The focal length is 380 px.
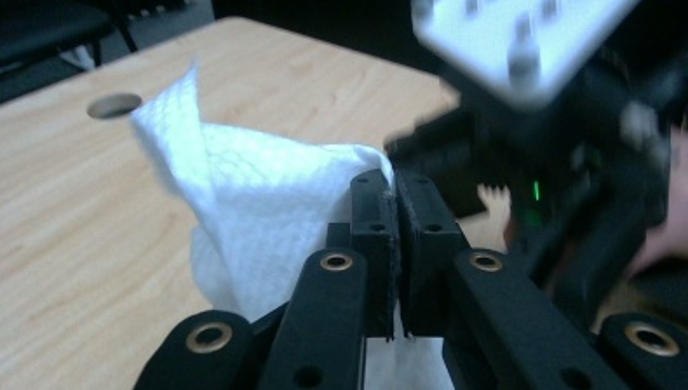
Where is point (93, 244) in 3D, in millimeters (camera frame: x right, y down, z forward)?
(-167, 33, 254)

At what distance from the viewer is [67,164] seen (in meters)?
0.309

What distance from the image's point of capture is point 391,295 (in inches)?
3.11

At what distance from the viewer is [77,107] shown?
37.0 centimetres

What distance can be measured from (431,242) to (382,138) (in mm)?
282

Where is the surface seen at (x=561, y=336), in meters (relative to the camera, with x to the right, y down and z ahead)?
(0.031, 0.020, 0.053)

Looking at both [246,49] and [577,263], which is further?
[246,49]

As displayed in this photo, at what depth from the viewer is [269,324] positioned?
0.067 metres

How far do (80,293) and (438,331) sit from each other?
0.234m

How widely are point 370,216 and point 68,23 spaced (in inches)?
45.23

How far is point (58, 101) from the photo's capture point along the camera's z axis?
37.5 cm

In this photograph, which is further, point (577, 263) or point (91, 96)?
point (91, 96)

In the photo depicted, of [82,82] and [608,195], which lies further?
[82,82]

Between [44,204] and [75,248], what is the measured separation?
0.186 ft

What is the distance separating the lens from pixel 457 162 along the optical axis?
0.497 ft

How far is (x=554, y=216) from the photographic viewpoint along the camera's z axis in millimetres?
118

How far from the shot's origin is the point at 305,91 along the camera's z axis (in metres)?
0.403
